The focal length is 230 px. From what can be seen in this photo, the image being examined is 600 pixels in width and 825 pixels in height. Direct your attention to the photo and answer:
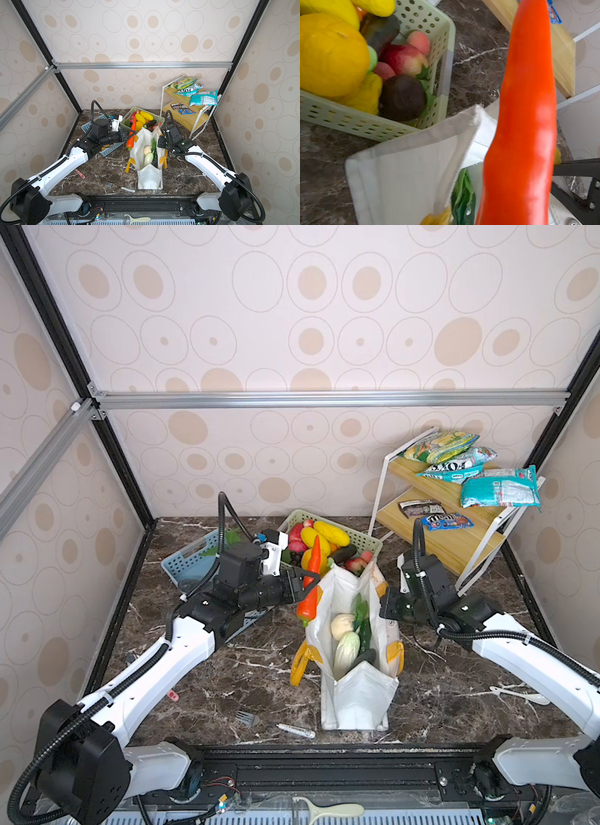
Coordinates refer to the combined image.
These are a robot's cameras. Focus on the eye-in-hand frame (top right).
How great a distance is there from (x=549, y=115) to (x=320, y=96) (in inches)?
9.29

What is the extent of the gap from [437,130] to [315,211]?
18.5 centimetres

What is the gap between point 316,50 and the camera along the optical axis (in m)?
0.226

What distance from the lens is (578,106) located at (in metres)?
0.673

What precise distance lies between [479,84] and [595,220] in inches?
14.19

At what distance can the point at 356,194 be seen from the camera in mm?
310

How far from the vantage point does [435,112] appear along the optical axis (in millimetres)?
325

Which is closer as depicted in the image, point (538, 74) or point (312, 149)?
point (538, 74)

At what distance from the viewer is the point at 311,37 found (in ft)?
0.741

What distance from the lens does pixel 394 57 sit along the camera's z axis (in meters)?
0.366

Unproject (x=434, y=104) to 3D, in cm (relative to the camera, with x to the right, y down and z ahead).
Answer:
(-1.8, -1.0, 33.8)

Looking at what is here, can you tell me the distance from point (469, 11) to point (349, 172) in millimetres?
448

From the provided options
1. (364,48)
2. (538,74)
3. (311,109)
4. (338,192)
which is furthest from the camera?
(338,192)

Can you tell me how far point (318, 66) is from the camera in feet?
0.753

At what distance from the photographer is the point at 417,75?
373 mm

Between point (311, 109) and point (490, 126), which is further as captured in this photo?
point (311, 109)

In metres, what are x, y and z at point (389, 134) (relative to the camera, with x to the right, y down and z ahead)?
(-0.071, 0.026, 0.312)

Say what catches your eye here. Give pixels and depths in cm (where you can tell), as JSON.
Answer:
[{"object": "long red-orange pepper", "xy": [523, 121], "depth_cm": 7.3}, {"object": "grocery bag", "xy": [403, 171]}]
